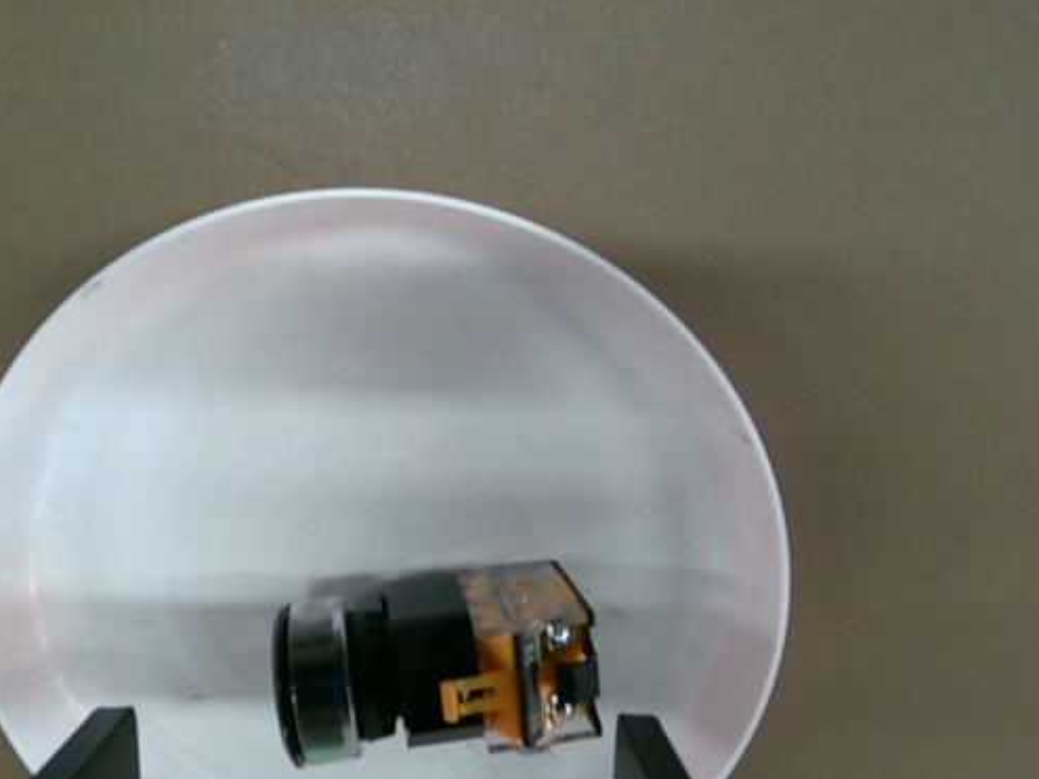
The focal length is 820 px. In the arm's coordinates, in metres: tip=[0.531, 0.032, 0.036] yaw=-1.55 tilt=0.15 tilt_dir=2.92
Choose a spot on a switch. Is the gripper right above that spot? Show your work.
Switch: pixel (433, 683)
Going straight down, the gripper lands at: (386, 718)
Gap right in the picture ~ 0.010 m
Gap up in the picture ~ 0.009 m
Picture right, in the arm's axes = (cos(yaw), sin(yaw)) = (cos(-1.55), sin(-1.55)) = (0.021, -1.000)
Picture up, in the arm's axes = (-sin(yaw), cos(yaw)) = (1.000, 0.021)
Move = gap right * picture right + gap up * picture up = 0.010 * (0.021, -1.000) + 0.009 * (1.000, 0.021) = (0.009, -0.010) m
Goal = tip + move = (0.531, 0.032) + (0.009, -0.010) = (0.540, 0.022) m
Distance to move = sqrt(0.009**2 + (-0.010)**2) = 0.013 m
Lined up (within 0.02 m)? 0.013 < 0.02, so yes
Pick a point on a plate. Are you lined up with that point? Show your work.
Plate: pixel (368, 393)
Going straight down, the gripper lands at: (386, 718)
Gap right in the picture ~ -0.005 m
Gap up in the picture ~ 0.063 m
Picture right, in the arm's axes = (cos(yaw), sin(yaw)) = (cos(-1.55), sin(-1.55)) = (0.021, -1.000)
Picture up, in the arm's axes = (-sin(yaw), cos(yaw)) = (1.000, 0.021)
Move = gap right * picture right + gap up * picture up = -0.005 * (0.021, -1.000) + 0.063 * (1.000, 0.021) = (0.063, 0.006) m
Goal = tip + move = (0.531, 0.032) + (0.063, 0.006) = (0.594, 0.038) m
Distance to move = sqrt(0.063**2 + 0.006**2) = 0.063 m
Lined up (within 0.02 m)? 0.063 >= 0.02, so no
